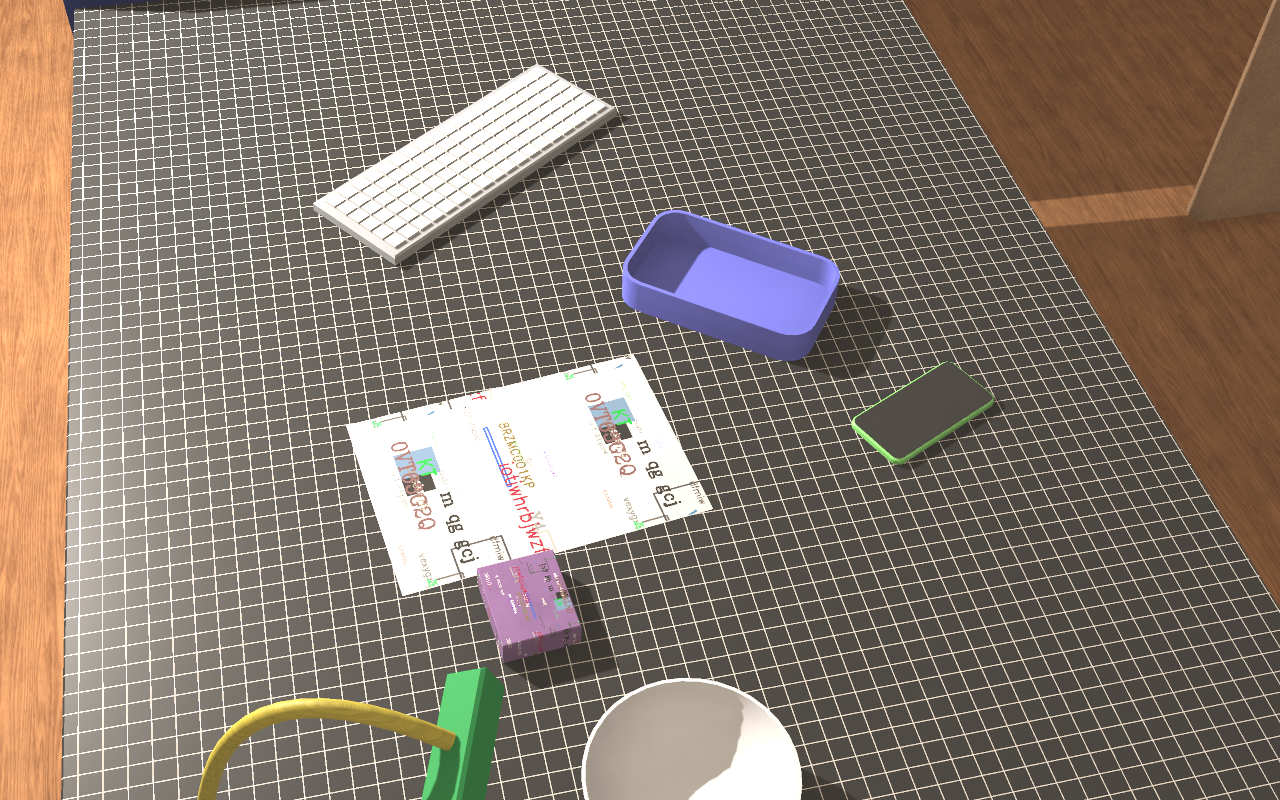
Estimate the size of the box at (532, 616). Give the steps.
Physical span ≈ 8.8 cm
Endpoints: (514, 559), (544, 651)
Span in pixels = √((544 - 514)² + (651 - 559)²) = 97 px
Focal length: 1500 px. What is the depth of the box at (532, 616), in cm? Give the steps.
Depth = focal length · physical span / span in pixels = 1500 · 8.8 / 97 = 136.1 cm
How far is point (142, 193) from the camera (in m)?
1.660
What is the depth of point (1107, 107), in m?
2.847
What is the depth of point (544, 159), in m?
1.715
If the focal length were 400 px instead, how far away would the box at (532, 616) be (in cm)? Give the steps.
Depth = focal length · physical span / span in pixels = 400 · 8.8 / 97 = 36.3 cm
